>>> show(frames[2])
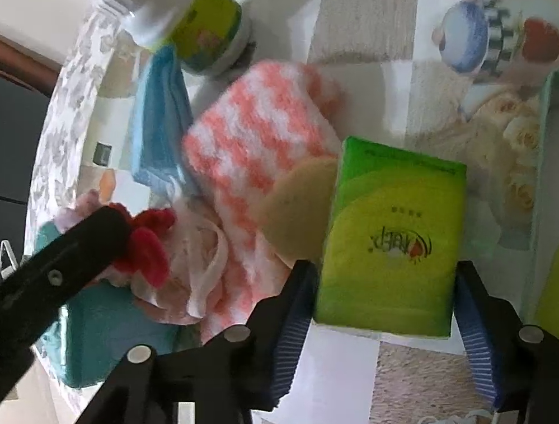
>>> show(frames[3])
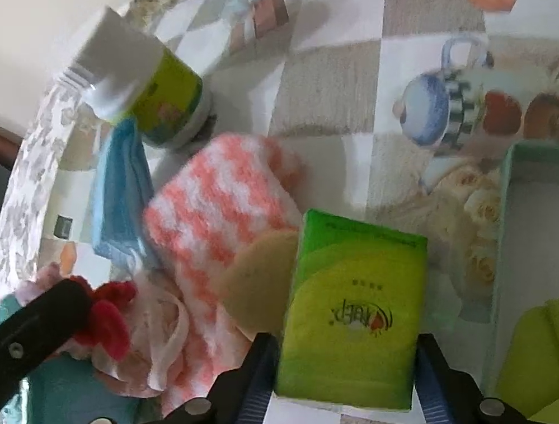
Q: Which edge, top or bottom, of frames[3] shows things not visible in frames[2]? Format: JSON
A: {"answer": "top"}
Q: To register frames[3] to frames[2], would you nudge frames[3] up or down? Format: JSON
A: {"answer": "up"}
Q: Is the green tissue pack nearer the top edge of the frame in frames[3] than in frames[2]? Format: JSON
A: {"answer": "no"}
